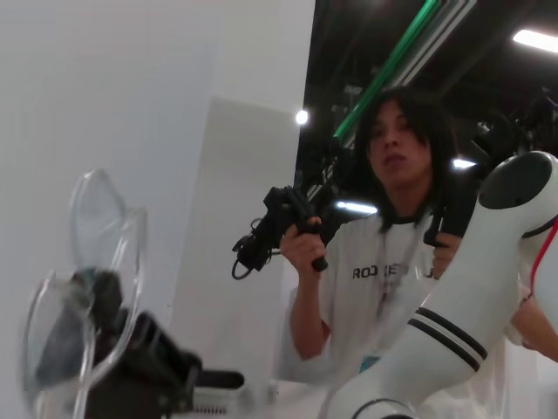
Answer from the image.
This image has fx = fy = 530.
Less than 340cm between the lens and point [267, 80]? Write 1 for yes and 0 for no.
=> 1
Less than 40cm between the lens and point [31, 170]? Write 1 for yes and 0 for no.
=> 0
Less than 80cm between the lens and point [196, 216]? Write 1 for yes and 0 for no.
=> 0
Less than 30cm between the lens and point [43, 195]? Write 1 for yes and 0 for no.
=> 0
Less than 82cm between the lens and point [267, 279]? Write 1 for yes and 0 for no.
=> 0
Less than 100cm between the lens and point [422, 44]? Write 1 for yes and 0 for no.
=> 0
